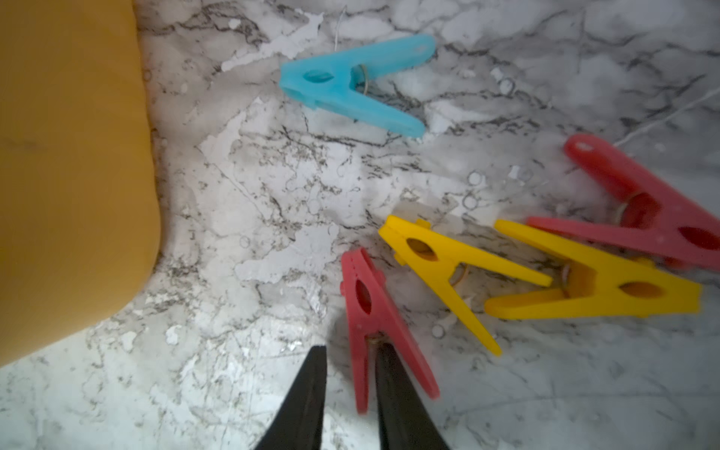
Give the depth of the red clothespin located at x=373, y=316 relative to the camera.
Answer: 8.8 cm.
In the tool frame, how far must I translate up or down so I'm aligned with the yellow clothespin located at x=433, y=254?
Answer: Up: 3.8 cm.
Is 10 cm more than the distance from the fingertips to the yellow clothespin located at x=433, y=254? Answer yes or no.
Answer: Yes.
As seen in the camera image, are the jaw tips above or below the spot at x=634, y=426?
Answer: Above.
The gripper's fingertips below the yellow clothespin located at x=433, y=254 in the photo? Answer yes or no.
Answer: Yes.
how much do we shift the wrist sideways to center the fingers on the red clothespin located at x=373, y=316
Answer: Right: 0.7 cm.
